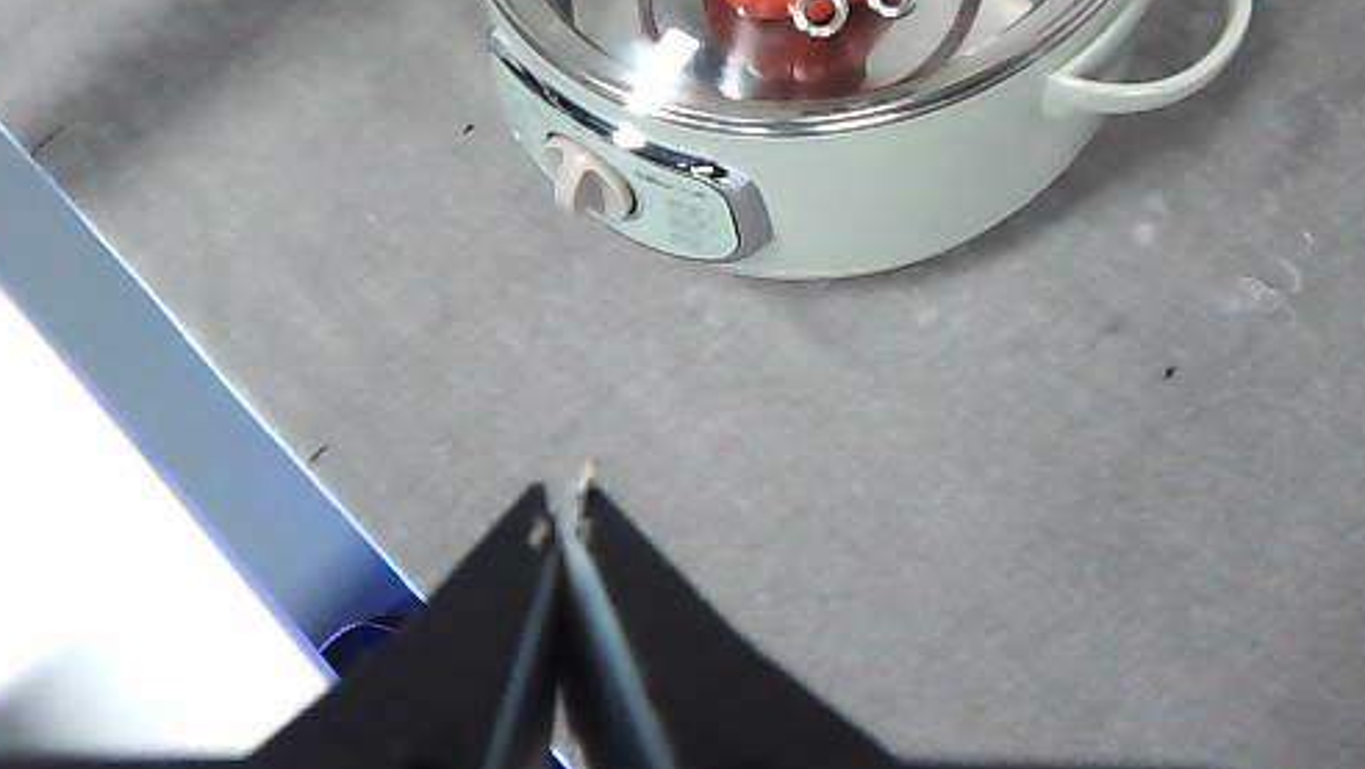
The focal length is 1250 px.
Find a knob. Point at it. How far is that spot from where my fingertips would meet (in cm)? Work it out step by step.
Where the fingertips would meet: pixel (561, 514), depth ≈ 13.4 cm
Knob: pixel (586, 187), depth ≈ 43.7 cm
Forward = object depth − fingertip depth = 43.7 − 13.4 = 30.3 cm
Right of the fingertips ≈ 0.8 cm
Down from the fingertips ≈ -5.6 cm
Distance = √(forward² + right² + down²) = √(30.3² + 0.8² + (-5.6)²) = 30.8 cm
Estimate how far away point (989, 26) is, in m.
0.488
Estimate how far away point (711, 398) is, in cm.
49.0
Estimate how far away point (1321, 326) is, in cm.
45.3
